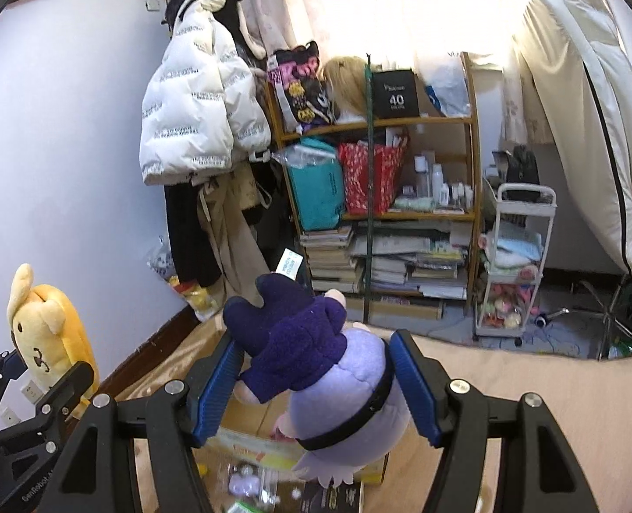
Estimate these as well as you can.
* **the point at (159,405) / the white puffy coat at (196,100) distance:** 82.7cm
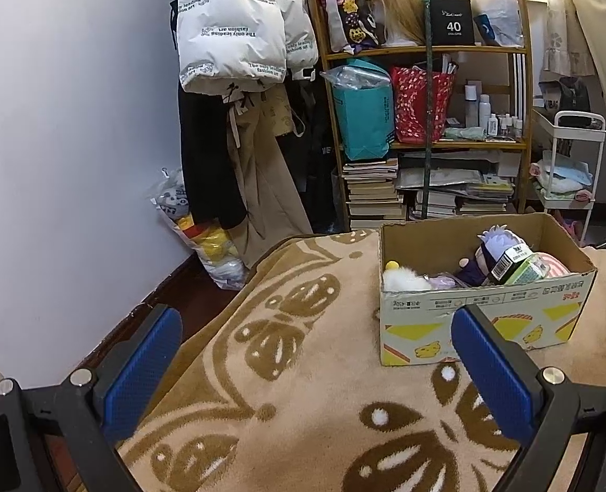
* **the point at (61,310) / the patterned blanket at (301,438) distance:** 91.3cm
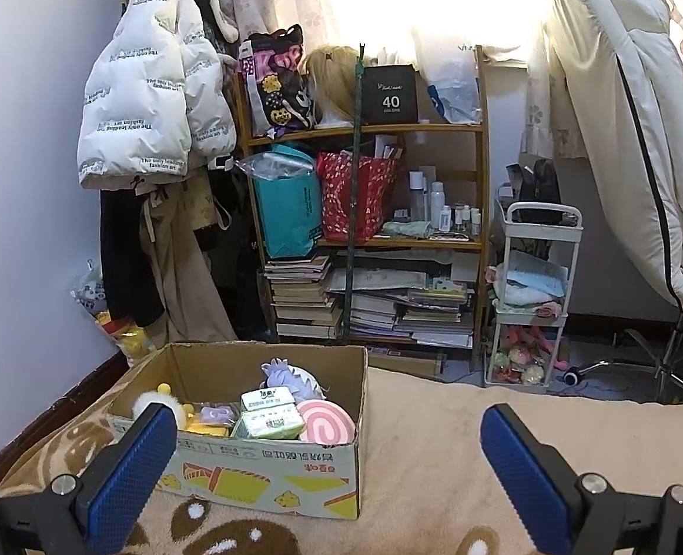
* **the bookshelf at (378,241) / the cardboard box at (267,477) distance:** 82.9cm
